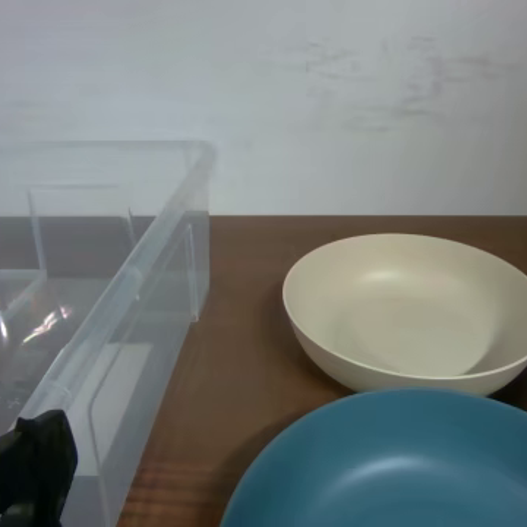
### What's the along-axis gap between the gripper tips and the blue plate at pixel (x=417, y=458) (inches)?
about 5.2 inches

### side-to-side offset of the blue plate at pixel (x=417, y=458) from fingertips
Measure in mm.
67 millimeters right

